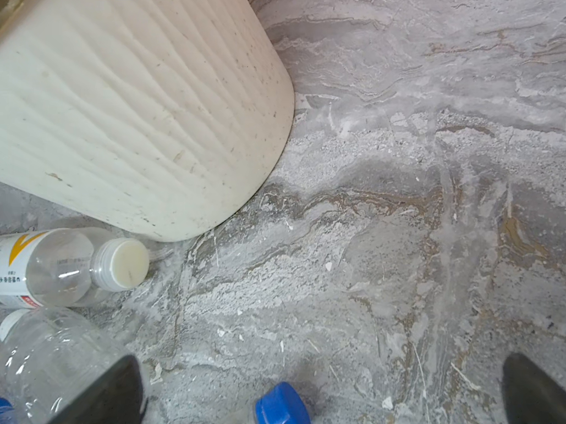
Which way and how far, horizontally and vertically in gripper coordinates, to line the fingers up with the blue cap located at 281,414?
Left by 18 millimetres, down by 111 millimetres.
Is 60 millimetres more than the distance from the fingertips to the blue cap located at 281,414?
No.
